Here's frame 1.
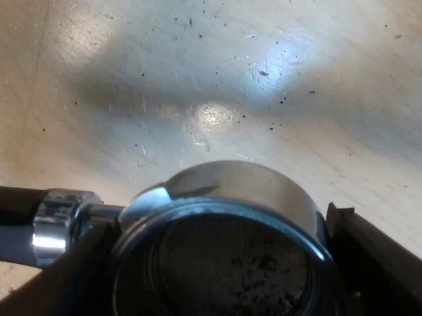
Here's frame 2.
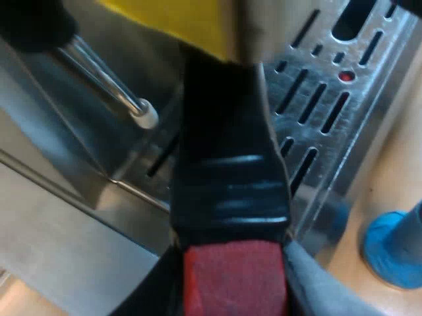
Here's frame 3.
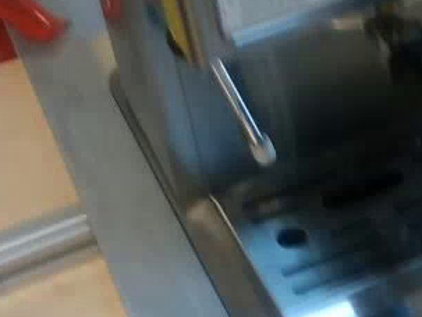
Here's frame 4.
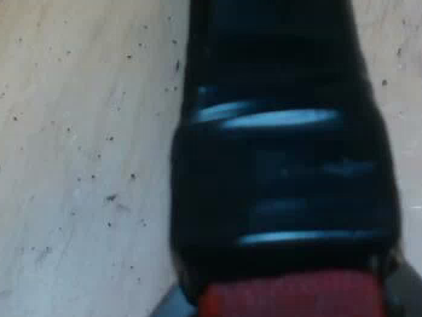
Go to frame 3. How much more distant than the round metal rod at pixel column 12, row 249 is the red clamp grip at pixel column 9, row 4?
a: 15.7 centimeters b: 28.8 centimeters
a
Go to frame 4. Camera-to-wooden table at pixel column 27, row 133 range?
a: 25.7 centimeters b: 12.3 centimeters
a
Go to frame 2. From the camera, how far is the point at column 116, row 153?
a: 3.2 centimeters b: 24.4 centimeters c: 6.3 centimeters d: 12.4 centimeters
b
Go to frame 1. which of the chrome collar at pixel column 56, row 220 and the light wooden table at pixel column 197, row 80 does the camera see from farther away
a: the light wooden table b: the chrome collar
a
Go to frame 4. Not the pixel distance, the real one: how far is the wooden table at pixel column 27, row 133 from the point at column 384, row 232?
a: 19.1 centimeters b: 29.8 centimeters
a
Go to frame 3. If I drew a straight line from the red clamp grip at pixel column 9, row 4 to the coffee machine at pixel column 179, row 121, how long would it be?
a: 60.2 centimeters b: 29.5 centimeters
b
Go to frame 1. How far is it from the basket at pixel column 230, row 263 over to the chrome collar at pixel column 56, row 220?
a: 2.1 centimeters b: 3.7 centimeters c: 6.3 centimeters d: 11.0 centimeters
c
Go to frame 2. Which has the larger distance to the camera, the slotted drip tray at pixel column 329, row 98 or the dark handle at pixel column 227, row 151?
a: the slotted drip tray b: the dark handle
a
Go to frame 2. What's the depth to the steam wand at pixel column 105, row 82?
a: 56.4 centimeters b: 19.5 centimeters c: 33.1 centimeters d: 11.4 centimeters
b
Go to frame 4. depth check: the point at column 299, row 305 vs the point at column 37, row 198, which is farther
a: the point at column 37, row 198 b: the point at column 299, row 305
a
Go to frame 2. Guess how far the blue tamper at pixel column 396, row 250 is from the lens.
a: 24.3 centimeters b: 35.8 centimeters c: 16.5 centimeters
a
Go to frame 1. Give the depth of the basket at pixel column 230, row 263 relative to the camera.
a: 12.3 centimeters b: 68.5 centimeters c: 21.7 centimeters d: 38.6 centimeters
a
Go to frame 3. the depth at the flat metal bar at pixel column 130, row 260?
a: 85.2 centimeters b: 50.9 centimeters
b
